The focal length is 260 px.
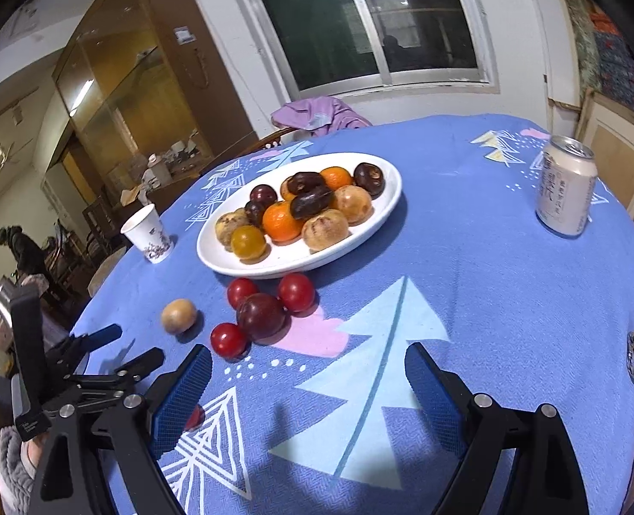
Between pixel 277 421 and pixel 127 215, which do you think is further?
pixel 127 215

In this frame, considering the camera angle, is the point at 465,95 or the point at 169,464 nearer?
the point at 169,464

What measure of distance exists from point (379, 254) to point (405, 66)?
135.0 cm

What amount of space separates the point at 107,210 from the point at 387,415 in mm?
2052

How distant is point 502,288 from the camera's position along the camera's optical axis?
0.568 feet

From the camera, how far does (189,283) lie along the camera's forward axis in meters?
0.309

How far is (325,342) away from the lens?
0.192 meters

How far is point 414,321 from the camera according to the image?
18.1 cm

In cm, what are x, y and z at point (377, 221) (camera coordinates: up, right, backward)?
(3.1, 5.2, -22.1)

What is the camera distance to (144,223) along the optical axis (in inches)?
13.62

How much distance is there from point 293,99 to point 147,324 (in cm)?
150.7

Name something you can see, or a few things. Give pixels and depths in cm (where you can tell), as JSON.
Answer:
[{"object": "white oval plate", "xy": [376, 223], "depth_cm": 22.0}, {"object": "paper cup", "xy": [150, 234], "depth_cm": 36.0}, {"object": "dark plum", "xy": [261, 316], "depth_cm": 19.2}, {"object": "tan round fruit", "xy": [178, 316], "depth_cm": 22.5}, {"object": "drink can", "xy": [565, 186]}]

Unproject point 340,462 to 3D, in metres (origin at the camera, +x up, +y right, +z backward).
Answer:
(-0.122, 0.015, -0.122)

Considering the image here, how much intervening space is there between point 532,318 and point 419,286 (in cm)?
10.0

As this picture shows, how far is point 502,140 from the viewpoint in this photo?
1.080 feet

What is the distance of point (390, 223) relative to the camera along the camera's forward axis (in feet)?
0.896

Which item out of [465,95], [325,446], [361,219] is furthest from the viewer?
[465,95]

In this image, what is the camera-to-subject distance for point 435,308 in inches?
7.22
